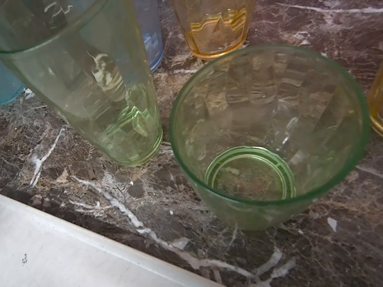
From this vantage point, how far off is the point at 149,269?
179 mm.
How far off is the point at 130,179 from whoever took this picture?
221 mm.
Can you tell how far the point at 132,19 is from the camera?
139 mm.
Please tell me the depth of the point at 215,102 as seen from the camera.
164 mm.
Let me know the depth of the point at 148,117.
190 mm.
